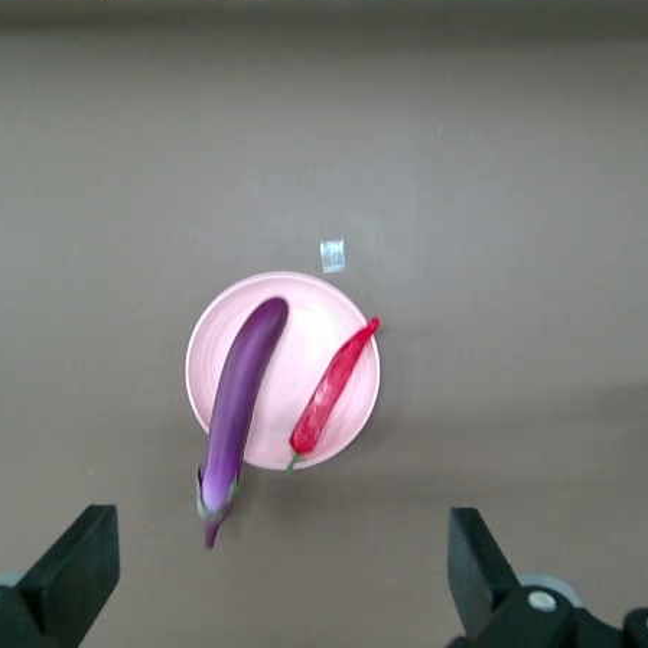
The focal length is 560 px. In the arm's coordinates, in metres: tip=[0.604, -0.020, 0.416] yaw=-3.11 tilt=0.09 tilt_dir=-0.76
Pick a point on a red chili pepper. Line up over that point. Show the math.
Red chili pepper: pixel (336, 374)
Going straight down, the gripper lands at: (336, 360)
Error right in the image ≈ 0.001 m
Error up in the image ≈ -0.014 m
Image right, in the arm's axes = (cos(yaw), sin(yaw)) = (cos(-3.11), sin(-3.11)) = (-1.000, -0.032)
Image up, in the arm's axes = (-sin(yaw), cos(yaw)) = (0.032, -1.000)
Move = error right × image right + error up × image up = 0.001 × (-1.000, -0.032) + (-0.014) × (0.032, -1.000) = (-0.001, 0.014) m
New position = tip + move = (0.604, -0.020) + (-0.001, 0.014) = (0.603, -0.006) m
Distance to move = √((-0.001)² + 0.014²) = 0.014 m
Lined up before the move (within 0.02 m)? 0.014 < 0.02, so yes
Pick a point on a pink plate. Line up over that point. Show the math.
Pink plate: pixel (324, 319)
Going straight down, the gripper lands at: (336, 360)
Error right in the image ≈ -0.013 m
Error up in the image ≈ 0.039 m
Image right, in the arm's axes = (cos(yaw), sin(yaw)) = (cos(-3.11), sin(-3.11)) = (-1.000, -0.032)
Image up, in the arm's axes = (-sin(yaw), cos(yaw)) = (0.032, -1.000)
Move = error right × image right + error up × image up = -0.013 × (-1.000, -0.032) + 0.039 × (0.032, -1.000) = (0.014, -0.039) m
New position = tip + move = (0.604, -0.020) + (0.014, -0.039) = (0.618, -0.059) m
Distance to move = √(0.014² + (-0.039)²) = 0.041 m
Lined up before the move (within 0.02 m)? 0.041 ≥ 0.02, so no
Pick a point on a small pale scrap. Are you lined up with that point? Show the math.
Small pale scrap: pixel (334, 247)
Going straight down, the gripper lands at: (336, 360)
Error right in the image ≈ -0.001 m
Error up in the image ≈ 0.114 m
Image right, in the arm's axes = (cos(yaw), sin(yaw)) = (cos(-3.11), sin(-3.11)) = (-1.000, -0.032)
Image up, in the arm's axes = (-sin(yaw), cos(yaw)) = (0.032, -1.000)
Move = error right × image right + error up × image up = -0.001 × (-1.000, -0.032) + 0.114 × (0.032, -1.000) = (0.005, -0.114) m
New position = tip + move = (0.604, -0.020) + (0.005, -0.114) = (0.609, -0.134) m
Distance to move = √(0.005² + (-0.114)²) = 0.114 m
Lined up (within 0.02 m)? 0.114 ≥ 0.02, so no
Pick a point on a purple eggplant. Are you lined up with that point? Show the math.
Purple eggplant: pixel (250, 352)
Going straight down, the gripper lands at: (336, 360)
Error right in the image ≈ -0.082 m
Error up in the image ≈ 0.011 m
Image right, in the arm's axes = (cos(yaw), sin(yaw)) = (cos(-3.11), sin(-3.11)) = (-1.000, -0.032)
Image up, in the arm's axes = (-sin(yaw), cos(yaw)) = (0.032, -1.000)
Move = error right × image right + error up × image up = -0.082 × (-1.000, -0.032) + 0.011 × (0.032, -1.000) = (0.082, -0.008) m
New position = tip + move = (0.604, -0.020) + (0.082, -0.008) = (0.686, -0.028) m
Distance to move = √(0.082² + (-0.008)²) = 0.082 m
Lined up (within 0.02 m)? 0.082 ≥ 0.02, so no
